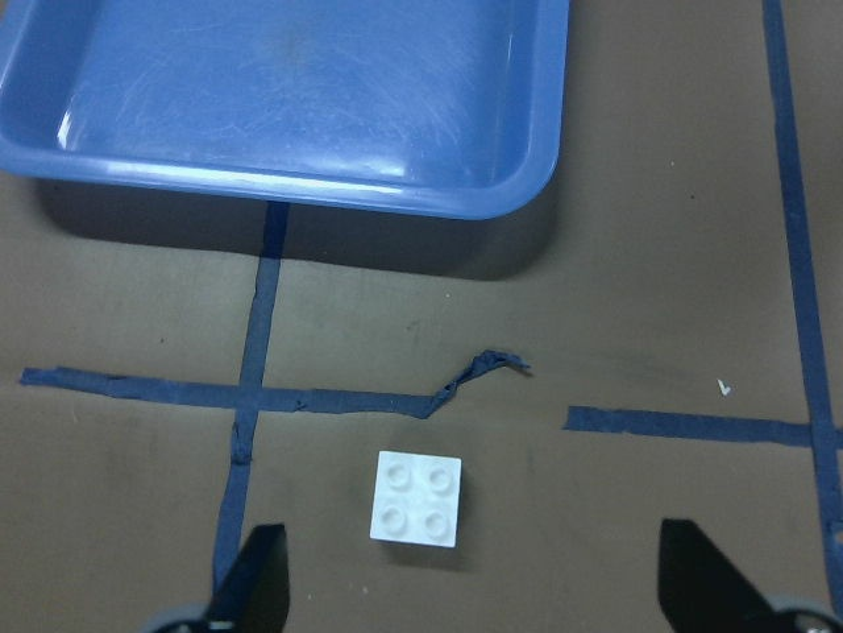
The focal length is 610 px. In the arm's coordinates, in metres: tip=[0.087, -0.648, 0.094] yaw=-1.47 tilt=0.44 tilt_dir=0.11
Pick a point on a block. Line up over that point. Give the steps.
Block: pixel (416, 487)
Going straight down, the gripper lands at: (459, 534)
Offset right in the image ≈ -0.015 m
Offset up in the image ≈ 0.017 m
Image right, in the arm's axes = (cos(yaw), sin(yaw)) = (cos(-1.47), sin(-1.47)) = (0.101, -0.995)
Image up, in the arm's axes = (-sin(yaw), cos(yaw)) = (0.995, 0.101)
Move = offset right × image right + offset up × image up = -0.015 × (0.101, -0.995) + 0.017 × (0.995, 0.101) = (0.015, 0.017) m
Goal = tip + move = (0.087, -0.648) + (0.015, 0.017) = (0.102, -0.631) m
Length of the move = √(0.015² + 0.017²) = 0.023 m
Already lined up (within 0.02 m)? 0.023 ≥ 0.02, so no
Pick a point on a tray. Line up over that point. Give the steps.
Tray: pixel (405, 106)
Going straight down, the gripper lands at: (459, 534)
Offset right in the image ≈ -0.020 m
Offset up in the image ≈ 0.199 m
Image right, in the arm's axes = (cos(yaw), sin(yaw)) = (cos(-1.47), sin(-1.47)) = (0.101, -0.995)
Image up, in the arm's axes = (-sin(yaw), cos(yaw)) = (0.995, 0.101)
Move = offset right × image right + offset up × image up = -0.020 × (0.101, -0.995) + 0.199 × (0.995, 0.101) = (0.196, 0.040) m
Goal = tip + move = (0.087, -0.648) + (0.196, 0.040) = (0.283, -0.608) m
Length of the move = √(0.196² + 0.040²) = 0.200 m
Already lined up (within 0.02 m)? 0.200 ≥ 0.02, so no
